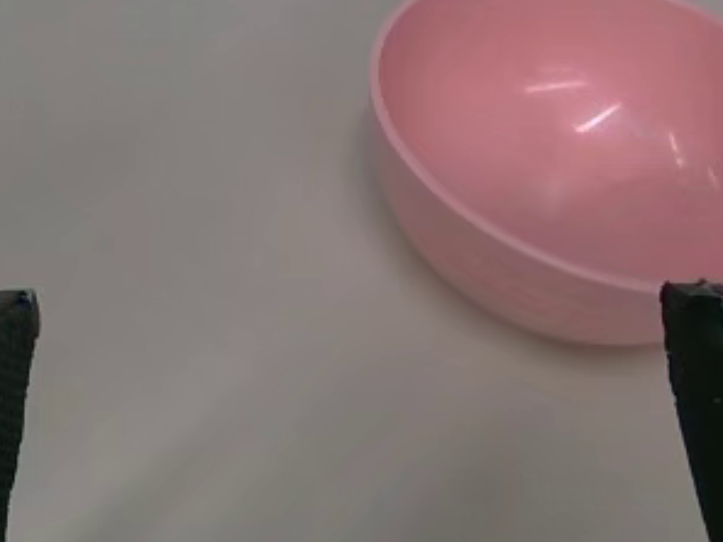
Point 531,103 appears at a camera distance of 309 mm.
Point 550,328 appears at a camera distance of 251 mm.
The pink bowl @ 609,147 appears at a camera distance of 311 mm.
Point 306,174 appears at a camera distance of 294 mm.
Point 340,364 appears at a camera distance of 252 mm.
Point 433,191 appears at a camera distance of 238 mm.
